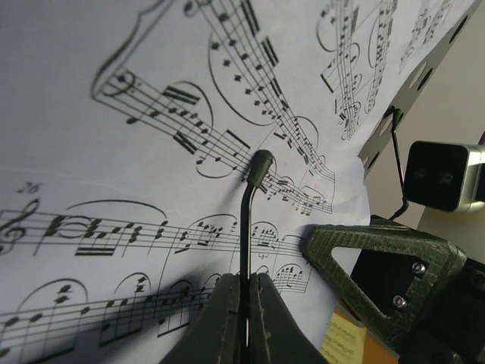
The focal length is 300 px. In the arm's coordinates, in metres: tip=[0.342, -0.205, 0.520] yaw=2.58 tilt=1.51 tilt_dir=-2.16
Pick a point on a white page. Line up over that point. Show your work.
White page: at (159, 178)
Going straight down, the gripper lands at: (244, 291)
Offset right in the image ≈ -0.033 m
Offset up in the image ≈ -0.008 m (as if seen from straight overhead; perspective puts the point's pixel above the landing spot)
Image right, in the arm's axes = (cos(yaw), sin(yaw)) = (cos(2.58), sin(2.58)) = (-0.846, 0.533)
Image up, in the arm's axes = (-sin(yaw), cos(yaw)) = (-0.533, -0.846)
Move = offset right × image right + offset up × image up = -0.033 × (-0.846, 0.533) + (-0.008) × (-0.533, -0.846) = (0.032, -0.011) m
New position = tip + move = (0.342, -0.205) + (0.032, -0.011) = (0.374, -0.216) m
Length of the move = √(0.032² + (-0.011)²) = 0.034 m
Already lined up (within 0.02 m)? 0.034 ≥ 0.02, so no
